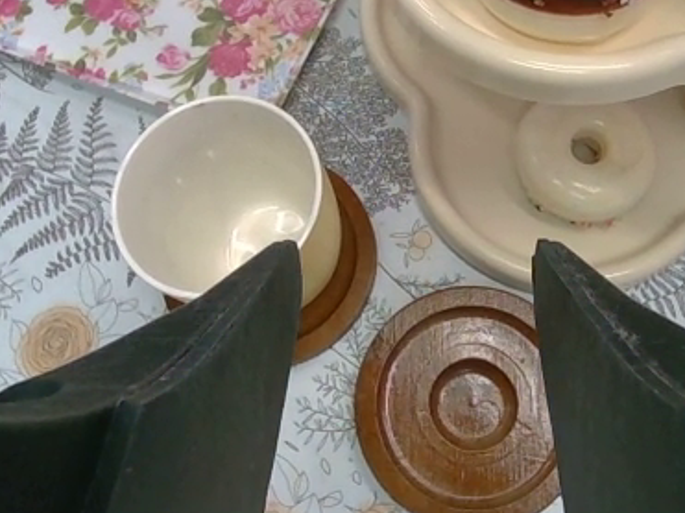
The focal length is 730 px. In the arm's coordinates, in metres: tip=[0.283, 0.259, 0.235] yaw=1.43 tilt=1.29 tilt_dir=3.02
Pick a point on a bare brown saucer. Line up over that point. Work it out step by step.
Bare brown saucer: at (451, 406)
Where the gripper would land: (448, 384)
Gap right in the image ≈ 0.001 m
Gap up in the image ≈ -0.010 m
Image right, in the arm's axes = (cos(yaw), sin(yaw)) = (cos(1.43), sin(1.43)) = (0.140, 0.990)
Image up, in the arm's axes = (-sin(yaw), cos(yaw)) = (-0.990, 0.140)
Move = gap right × image right + gap up × image up = 0.001 × (0.140, 0.990) + (-0.010) × (-0.990, 0.140) = (0.010, 0.000) m
Target = tip + move = (0.283, 0.259) + (0.010, 0.000) = (0.293, 0.259) m
Length of the move = √(0.010² + 0.000²) = 0.010 m
Lined up to begin with (within 0.02 m)? 0.010 < 0.02, so yes
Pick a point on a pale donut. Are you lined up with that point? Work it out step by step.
Pale donut: at (571, 189)
Where the gripper would land: (448, 384)
Gap right in the image ≈ 0.060 m
Gap up in the image ≈ 0.086 m
Image right, in the arm's axes = (cos(yaw), sin(yaw)) = (cos(1.43), sin(1.43)) = (0.140, 0.990)
Image up, in the arm's axes = (-sin(yaw), cos(yaw)) = (-0.990, 0.140)
Move = gap right × image right + gap up × image up = 0.060 × (0.140, 0.990) + 0.086 × (-0.990, 0.140) = (-0.077, 0.071) m
Target = tip + move = (0.283, 0.259) + (-0.077, 0.071) = (0.206, 0.330) m
Length of the move = √((-0.077)² + 0.071²) = 0.105 m
Lined up (within 0.02 m)? 0.105 ≥ 0.02, so no
